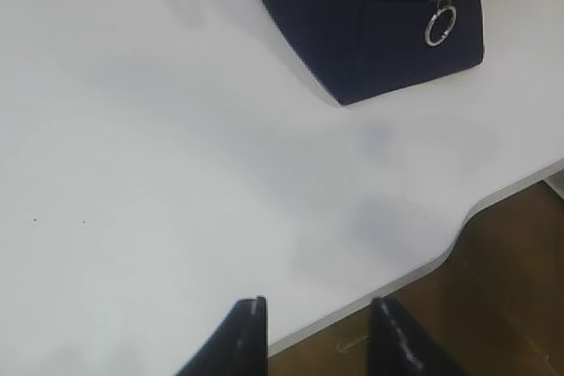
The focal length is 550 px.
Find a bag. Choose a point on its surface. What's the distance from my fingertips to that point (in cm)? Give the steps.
Where the fingertips would meet: at (318, 337), depth: about 12.0 cm
Bag: at (381, 19), depth: about 39.5 cm
Forward = object depth - fingertip depth = 39.5 - 12.0 = 27.5 cm
Right of the fingertips: about 5.0 cm
Down from the fingertips: about -15.7 cm
Straight-line distance = sqrt(forward^2 + right^2 + down^2) = sqrt(27.5^2 + 5.0^2 + (-15.7)^2) = 32.1 cm
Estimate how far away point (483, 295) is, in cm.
120.1
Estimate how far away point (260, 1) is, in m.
0.554
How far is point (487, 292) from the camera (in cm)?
120.4
